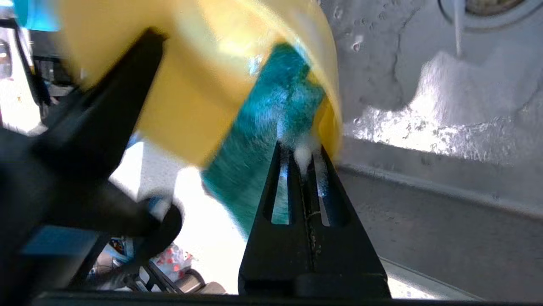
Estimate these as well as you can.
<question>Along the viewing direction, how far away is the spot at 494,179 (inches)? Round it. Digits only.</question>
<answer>13</answer>
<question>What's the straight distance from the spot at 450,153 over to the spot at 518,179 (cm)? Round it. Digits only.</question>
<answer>7</answer>
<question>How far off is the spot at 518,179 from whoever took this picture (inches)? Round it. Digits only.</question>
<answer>12</answer>
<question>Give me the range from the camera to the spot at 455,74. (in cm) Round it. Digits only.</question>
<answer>32</answer>
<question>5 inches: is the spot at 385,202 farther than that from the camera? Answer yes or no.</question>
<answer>yes</answer>
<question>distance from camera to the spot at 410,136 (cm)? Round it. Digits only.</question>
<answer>37</answer>
